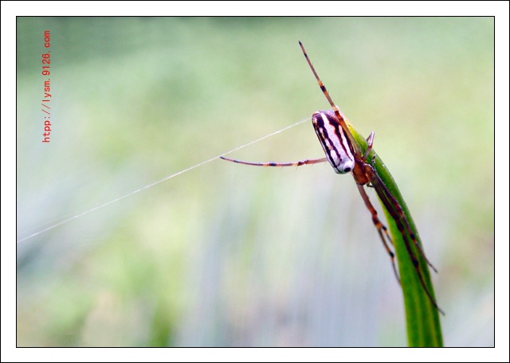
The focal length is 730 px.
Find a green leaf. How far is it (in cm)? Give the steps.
Location: (407, 271)
Edge pixels: (348, 123), (431, 345)
Size in pixels = √((431 - 348)² + (345 - 123)²) = 237 px
Real size ≈ 2.5 cm
Distance = focal length · real size / size in pixels = 730 · 2.5 / 237 = 7.7 cm
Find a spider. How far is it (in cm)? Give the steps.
Location: (362, 175)
Edge pixels: (300, 41), (443, 314)
Size in pixels = √((443 - 300)² + (314 - 41)²) = 308 px
Real size ≈ 3.8 cm
Distance = focal length · real size / size in pixels = 730 · 3.8 / 308 = 9.0 cm
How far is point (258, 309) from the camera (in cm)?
10.7
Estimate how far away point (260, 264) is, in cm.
10.9
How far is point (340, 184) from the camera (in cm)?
11.0
